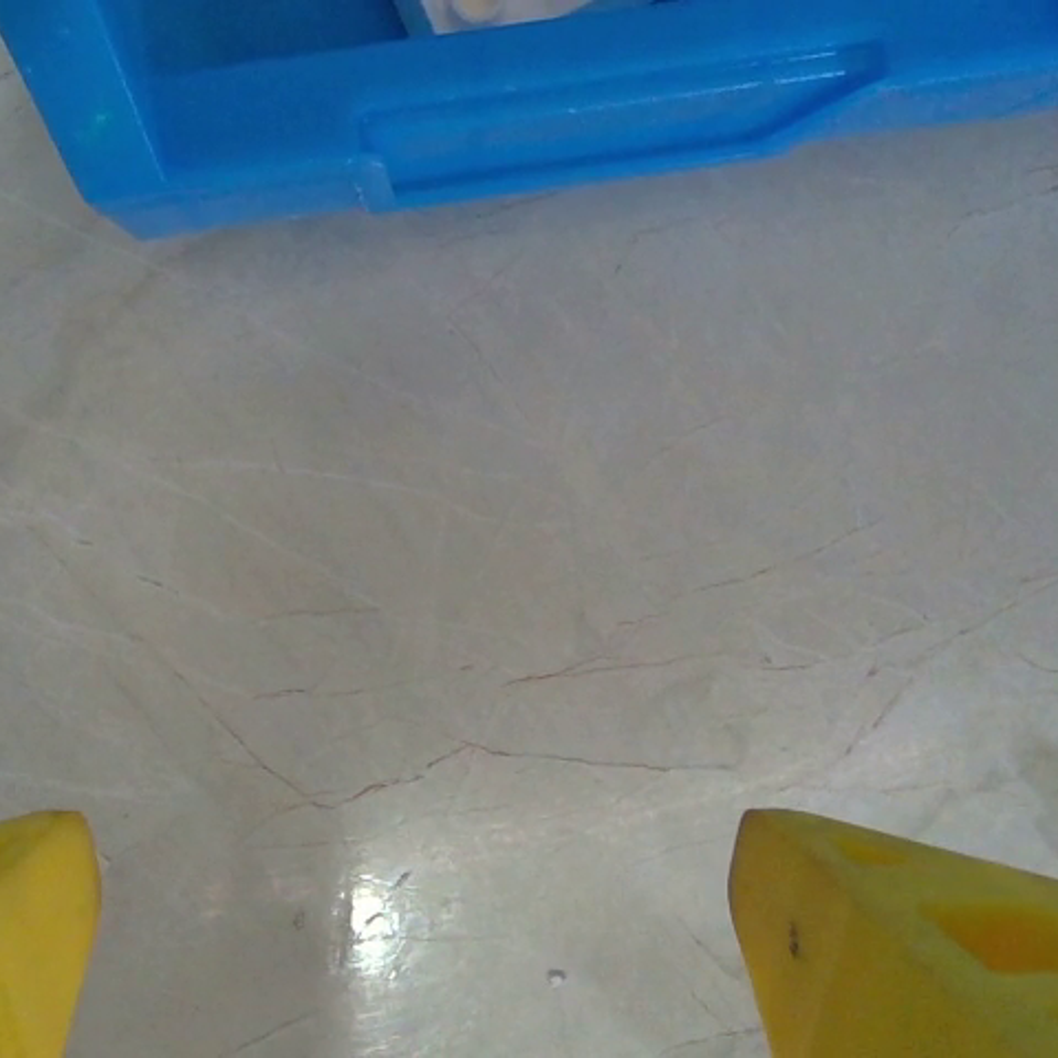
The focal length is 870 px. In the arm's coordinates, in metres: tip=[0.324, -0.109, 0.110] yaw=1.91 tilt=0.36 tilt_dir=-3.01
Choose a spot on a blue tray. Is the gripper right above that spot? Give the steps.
Blue tray: pixel (195, 115)
Spot straight below the gripper: (375, 655)
Gap right in the picture ≈ -0.026 m
Gap up in the picture ≈ 0.088 m
Picture right, in the arm's axes = (cos(yaw), sin(yaw)) = (cos(1.91), sin(1.91)) = (-0.333, 0.943)
Picture up, in the arm's axes = (-sin(yaw), cos(yaw)) = (-0.943, -0.333)
Move = gap right · picture right + gap up · picture up = -0.026 · (-0.333, 0.943) + 0.088 · (-0.943, -0.333) = (-0.074, -0.054) m
Target = tip + move = (0.324, -0.109) + (-0.074, -0.054) = (0.250, -0.163) m
Length of the move = √((-0.074)² + (-0.054)²) = 0.092 m
Lined up (within 0.02 m)? 0.092 ≥ 0.02, so no
